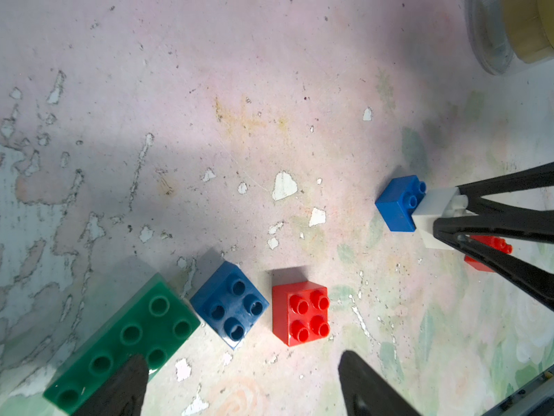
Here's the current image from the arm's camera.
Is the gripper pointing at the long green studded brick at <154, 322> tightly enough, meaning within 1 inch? no
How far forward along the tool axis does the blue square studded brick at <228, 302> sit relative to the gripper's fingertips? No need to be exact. 0.03 meters
